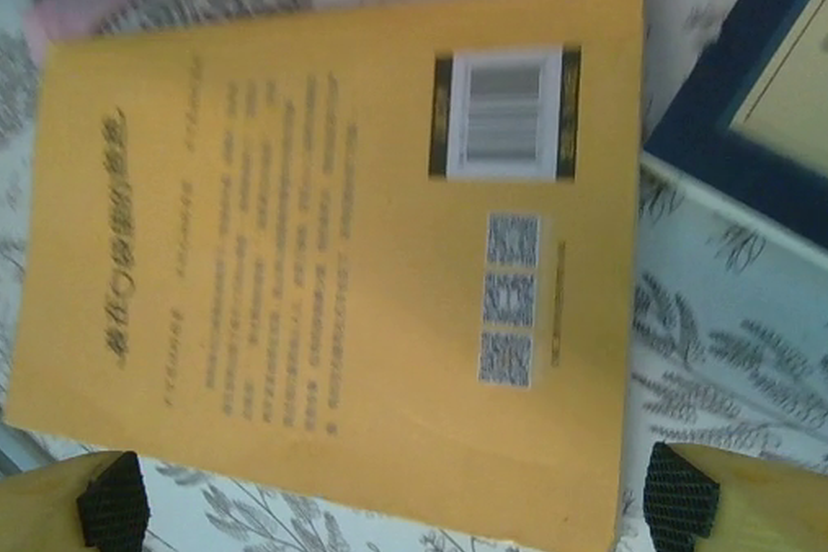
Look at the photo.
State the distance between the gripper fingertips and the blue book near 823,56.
0.129 m
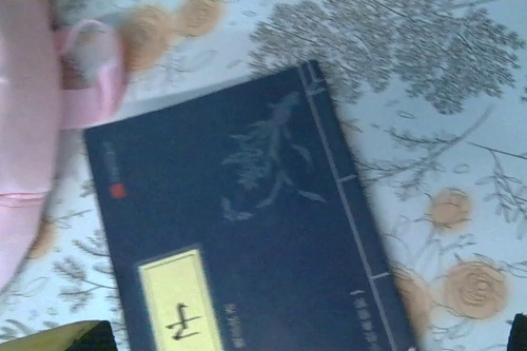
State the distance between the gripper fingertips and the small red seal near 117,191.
0.155 m
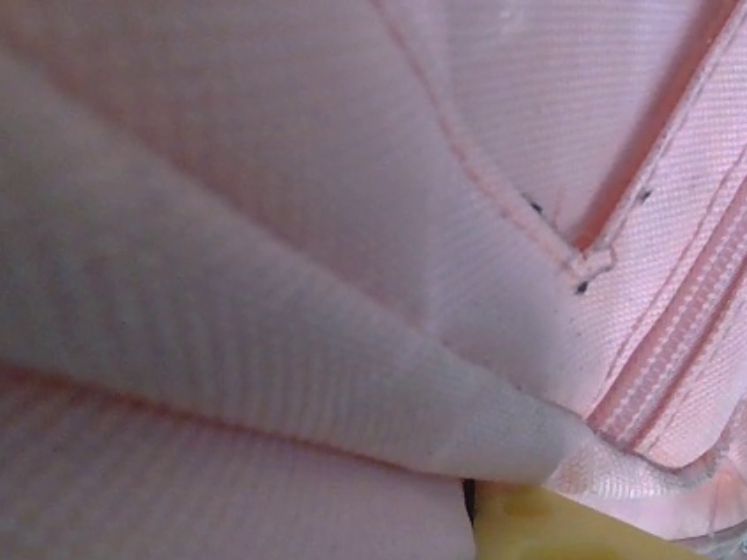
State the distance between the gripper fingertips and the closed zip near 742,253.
0.060 m
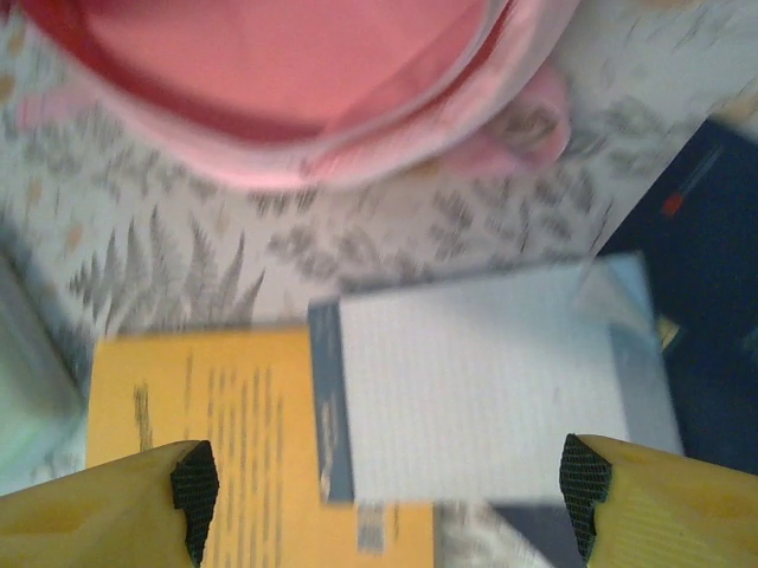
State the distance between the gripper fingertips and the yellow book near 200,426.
0.188 m
